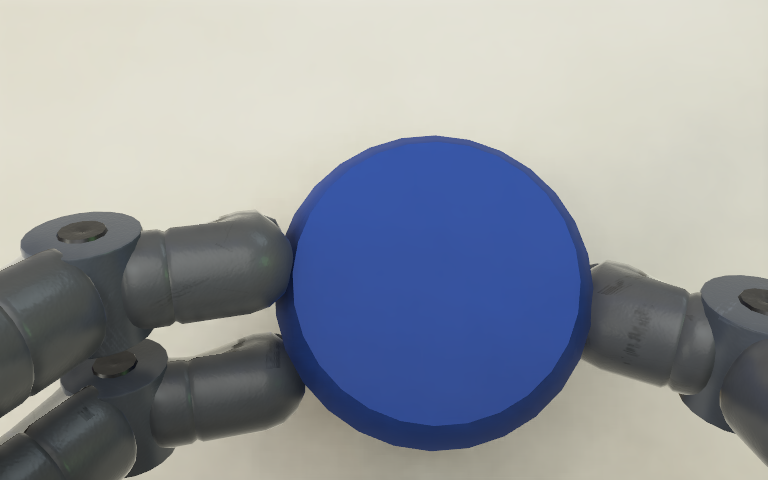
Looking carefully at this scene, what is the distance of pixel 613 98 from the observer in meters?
0.193

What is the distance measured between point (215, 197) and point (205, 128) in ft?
0.068

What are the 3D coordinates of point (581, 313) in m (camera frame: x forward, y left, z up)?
(0.103, -0.030, -0.011)

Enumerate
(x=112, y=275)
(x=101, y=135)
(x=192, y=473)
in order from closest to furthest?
(x=112, y=275) → (x=192, y=473) → (x=101, y=135)

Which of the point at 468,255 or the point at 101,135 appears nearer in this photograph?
the point at 468,255

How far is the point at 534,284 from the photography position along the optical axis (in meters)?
0.102

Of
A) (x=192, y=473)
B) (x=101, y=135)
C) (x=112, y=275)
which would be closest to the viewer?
(x=112, y=275)

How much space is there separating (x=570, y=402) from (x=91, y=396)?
118mm

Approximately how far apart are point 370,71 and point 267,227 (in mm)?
105

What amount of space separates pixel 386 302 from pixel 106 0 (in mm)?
152

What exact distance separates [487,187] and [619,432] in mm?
96

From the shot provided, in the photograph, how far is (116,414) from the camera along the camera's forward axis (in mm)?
99

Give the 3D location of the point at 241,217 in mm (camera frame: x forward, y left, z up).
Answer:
(102, 22, 3)

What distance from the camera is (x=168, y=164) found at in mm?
188

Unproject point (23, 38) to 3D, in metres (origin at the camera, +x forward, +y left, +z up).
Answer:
(0.198, 0.106, 0.059)

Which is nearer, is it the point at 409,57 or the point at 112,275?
the point at 112,275

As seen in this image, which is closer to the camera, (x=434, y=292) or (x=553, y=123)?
(x=434, y=292)

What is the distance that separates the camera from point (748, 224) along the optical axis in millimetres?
184

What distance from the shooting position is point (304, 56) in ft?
0.643

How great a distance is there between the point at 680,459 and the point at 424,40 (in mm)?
133

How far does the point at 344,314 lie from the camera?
0.334ft

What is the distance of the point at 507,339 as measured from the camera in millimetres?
101

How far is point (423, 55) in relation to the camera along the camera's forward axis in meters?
0.196
